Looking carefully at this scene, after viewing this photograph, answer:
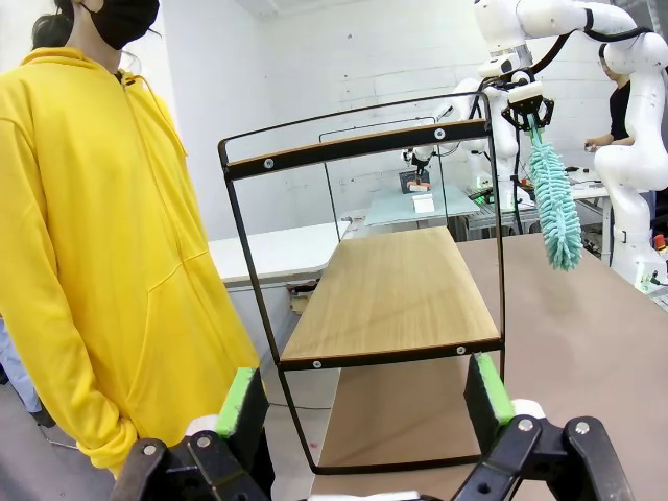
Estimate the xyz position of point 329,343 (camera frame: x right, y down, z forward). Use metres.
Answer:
(-0.012, 0.069, 0.348)

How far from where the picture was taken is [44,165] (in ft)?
1.126

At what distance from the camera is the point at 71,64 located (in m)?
0.380

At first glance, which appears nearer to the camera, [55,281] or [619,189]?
[55,281]

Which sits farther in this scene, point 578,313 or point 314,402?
point 314,402

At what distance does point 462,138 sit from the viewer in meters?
0.250

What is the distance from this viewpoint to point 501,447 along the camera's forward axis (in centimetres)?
8.4

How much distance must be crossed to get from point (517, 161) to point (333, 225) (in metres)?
1.025

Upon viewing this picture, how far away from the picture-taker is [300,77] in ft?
10.262

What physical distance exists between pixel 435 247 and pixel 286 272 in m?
0.608

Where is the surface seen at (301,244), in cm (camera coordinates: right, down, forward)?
(-14.4, -9.0, 133.2)

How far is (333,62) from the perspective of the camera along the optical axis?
10.028ft

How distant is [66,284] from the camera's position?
392 millimetres

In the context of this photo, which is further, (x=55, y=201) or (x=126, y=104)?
(x=126, y=104)

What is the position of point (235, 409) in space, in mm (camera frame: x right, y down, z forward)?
(-34, 44, 111)

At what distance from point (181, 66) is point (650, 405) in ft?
7.498

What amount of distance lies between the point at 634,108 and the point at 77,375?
1.208 meters

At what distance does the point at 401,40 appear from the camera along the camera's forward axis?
2.940 metres

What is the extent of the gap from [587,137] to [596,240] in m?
1.031

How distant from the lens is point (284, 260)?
1198 mm

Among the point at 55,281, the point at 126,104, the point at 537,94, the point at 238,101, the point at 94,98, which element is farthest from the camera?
the point at 238,101

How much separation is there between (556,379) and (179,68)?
213.8cm

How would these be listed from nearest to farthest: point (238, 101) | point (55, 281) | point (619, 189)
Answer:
point (55, 281) < point (619, 189) < point (238, 101)
